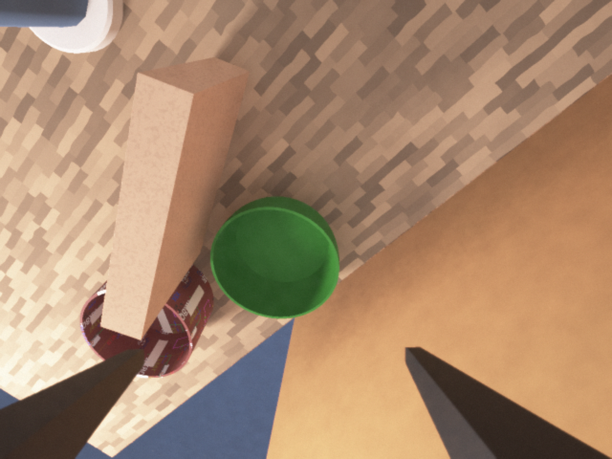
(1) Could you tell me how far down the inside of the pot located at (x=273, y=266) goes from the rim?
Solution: 51mm.
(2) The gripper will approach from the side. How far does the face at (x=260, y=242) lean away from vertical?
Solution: 90°.
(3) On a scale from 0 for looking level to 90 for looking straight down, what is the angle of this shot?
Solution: 63°.
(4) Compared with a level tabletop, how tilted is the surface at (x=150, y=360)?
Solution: 90°.
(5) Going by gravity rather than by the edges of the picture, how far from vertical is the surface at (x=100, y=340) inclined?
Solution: 0°.
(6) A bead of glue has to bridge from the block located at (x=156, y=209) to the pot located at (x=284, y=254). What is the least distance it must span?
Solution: 19mm.
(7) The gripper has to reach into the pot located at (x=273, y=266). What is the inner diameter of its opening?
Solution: 125mm.
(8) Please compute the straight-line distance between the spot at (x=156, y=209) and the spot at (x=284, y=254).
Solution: 196mm.
